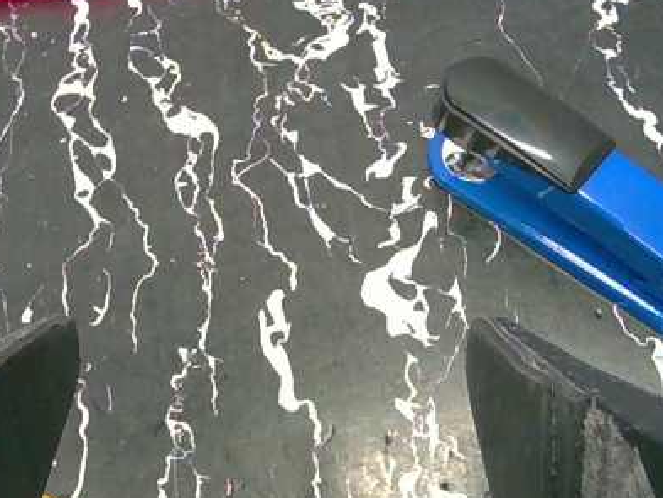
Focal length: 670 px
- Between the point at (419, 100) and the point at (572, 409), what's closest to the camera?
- the point at (572, 409)
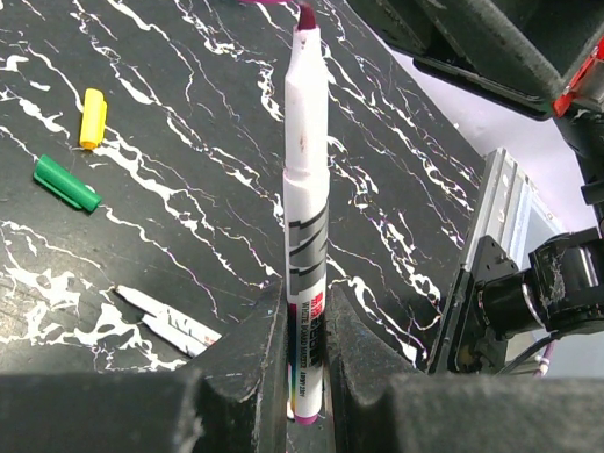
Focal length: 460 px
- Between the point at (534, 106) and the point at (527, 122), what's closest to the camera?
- the point at (534, 106)
